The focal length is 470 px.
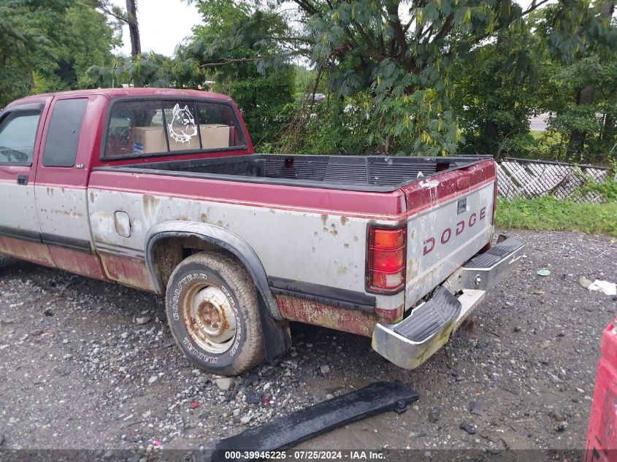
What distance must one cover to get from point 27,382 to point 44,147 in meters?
1.91

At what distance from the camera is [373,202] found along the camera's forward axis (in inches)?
94.1

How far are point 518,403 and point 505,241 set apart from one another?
133cm

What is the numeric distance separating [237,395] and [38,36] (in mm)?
18211

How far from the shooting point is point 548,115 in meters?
11.2

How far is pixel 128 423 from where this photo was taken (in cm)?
279

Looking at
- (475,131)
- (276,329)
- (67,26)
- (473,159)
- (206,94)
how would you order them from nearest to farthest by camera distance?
(276,329)
(473,159)
(206,94)
(475,131)
(67,26)

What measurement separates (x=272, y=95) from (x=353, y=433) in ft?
29.1

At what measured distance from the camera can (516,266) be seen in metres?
3.67

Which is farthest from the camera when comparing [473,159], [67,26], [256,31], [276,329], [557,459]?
[67,26]

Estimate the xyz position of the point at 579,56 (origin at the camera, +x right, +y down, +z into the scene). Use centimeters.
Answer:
(408, -263, 715)

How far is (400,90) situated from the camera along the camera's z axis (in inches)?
263

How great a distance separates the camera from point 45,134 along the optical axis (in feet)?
13.0

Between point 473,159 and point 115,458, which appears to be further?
point 473,159

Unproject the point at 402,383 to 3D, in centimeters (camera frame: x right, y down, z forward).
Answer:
(62, 101, 313)

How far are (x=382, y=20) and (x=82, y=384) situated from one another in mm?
5458

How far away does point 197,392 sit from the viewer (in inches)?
122

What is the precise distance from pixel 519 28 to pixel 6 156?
6.59m

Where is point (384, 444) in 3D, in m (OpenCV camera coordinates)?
(0.42, 1.17, 2.61)

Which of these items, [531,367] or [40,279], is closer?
[531,367]

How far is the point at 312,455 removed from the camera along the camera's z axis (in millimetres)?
2535

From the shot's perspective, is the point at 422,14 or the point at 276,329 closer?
the point at 276,329

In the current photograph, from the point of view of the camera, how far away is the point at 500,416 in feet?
9.27
